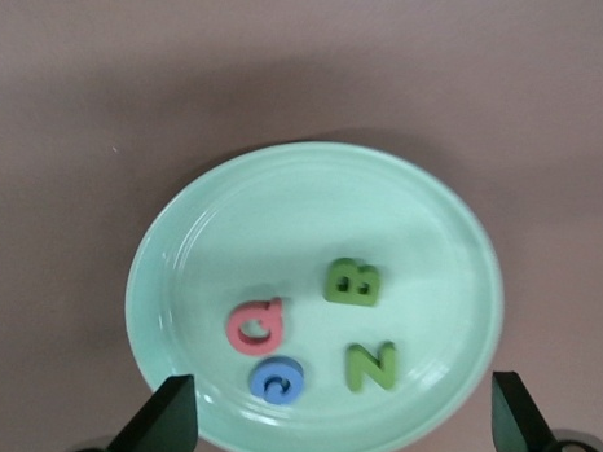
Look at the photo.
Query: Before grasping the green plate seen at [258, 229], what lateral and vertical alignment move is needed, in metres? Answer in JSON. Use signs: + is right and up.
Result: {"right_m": -0.052, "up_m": 0.031}
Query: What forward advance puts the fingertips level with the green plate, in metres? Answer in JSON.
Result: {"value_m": 0.111}
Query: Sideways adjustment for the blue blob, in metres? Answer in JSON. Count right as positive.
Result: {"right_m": -0.047}
